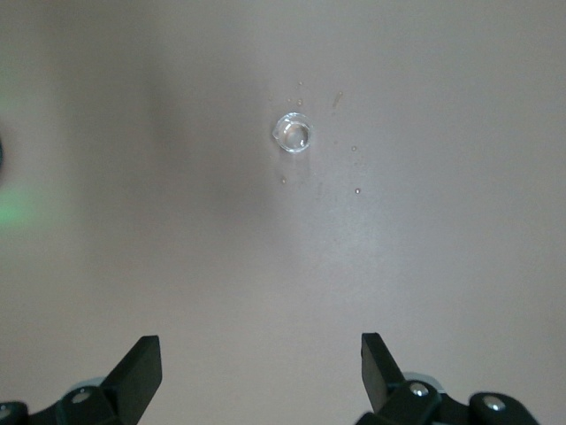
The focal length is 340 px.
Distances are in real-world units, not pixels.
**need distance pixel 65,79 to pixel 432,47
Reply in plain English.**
Roughly 55.5 centimeters.

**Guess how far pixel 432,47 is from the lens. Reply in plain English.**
Roughly 48.7 centimeters.

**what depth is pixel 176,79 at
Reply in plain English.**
Approximately 51.4 centimeters.

